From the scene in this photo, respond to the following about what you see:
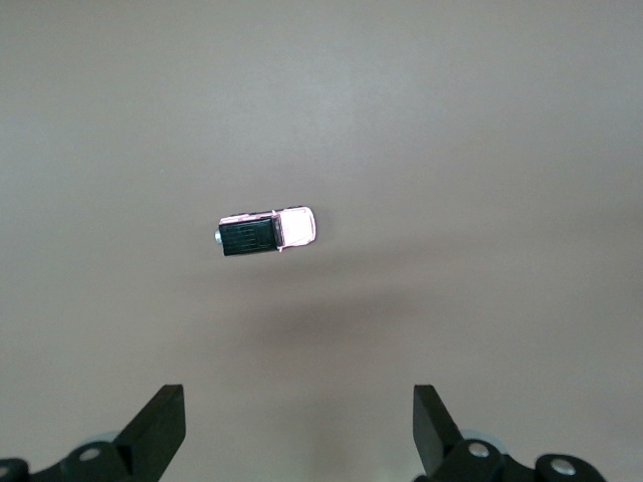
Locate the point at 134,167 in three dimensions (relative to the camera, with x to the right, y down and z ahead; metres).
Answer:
(-0.260, -0.107, 0.528)

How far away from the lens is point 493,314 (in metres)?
0.57

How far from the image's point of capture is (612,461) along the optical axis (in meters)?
0.61

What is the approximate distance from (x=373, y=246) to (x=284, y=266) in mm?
128

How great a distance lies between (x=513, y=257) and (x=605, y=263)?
0.434 feet

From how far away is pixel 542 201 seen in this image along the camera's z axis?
0.53 meters

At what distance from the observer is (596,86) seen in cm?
50.3

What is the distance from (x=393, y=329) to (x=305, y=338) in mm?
129

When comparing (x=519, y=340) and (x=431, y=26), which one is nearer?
(x=431, y=26)

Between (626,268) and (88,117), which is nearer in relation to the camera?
(88,117)

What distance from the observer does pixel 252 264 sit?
55.5 cm

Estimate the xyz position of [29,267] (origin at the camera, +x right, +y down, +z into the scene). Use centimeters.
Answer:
(-42.4, 3.2, 55.5)

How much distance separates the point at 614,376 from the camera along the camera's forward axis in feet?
1.92

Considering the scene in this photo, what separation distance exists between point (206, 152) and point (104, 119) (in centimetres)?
14.0

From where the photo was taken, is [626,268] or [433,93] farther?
[626,268]

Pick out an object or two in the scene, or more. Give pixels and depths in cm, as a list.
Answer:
- jeep [266, 229]: 50.3 cm

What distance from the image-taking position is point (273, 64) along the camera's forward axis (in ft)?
1.64

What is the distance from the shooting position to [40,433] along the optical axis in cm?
60.6
